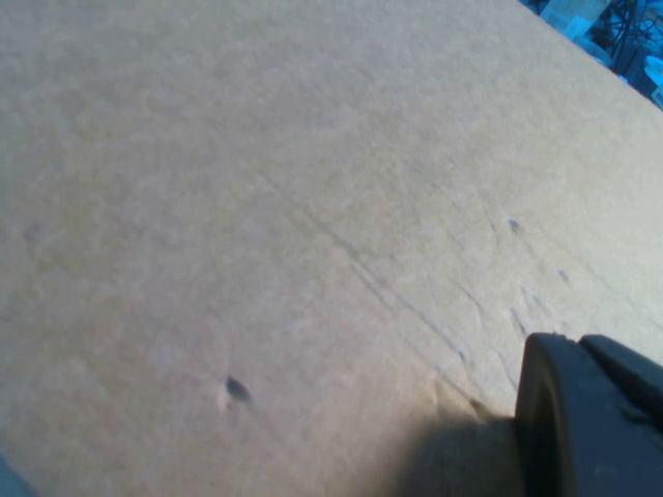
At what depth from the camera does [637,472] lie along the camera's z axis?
74 mm

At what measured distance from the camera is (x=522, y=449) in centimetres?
11.4

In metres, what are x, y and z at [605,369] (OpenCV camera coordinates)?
(0.044, 0.019, 0.104)

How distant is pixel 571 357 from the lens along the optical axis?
106 millimetres

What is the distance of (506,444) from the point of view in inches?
4.74

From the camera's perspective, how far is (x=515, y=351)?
13.6cm

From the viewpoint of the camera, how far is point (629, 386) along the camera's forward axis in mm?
97

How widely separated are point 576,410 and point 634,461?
0.042 ft

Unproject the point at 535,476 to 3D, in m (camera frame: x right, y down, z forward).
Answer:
(0.033, 0.037, 0.106)

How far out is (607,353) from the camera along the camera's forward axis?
0.106 m

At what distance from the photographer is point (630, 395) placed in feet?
0.311

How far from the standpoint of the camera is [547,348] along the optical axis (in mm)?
111

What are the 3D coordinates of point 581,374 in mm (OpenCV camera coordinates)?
(39, 19, 101)
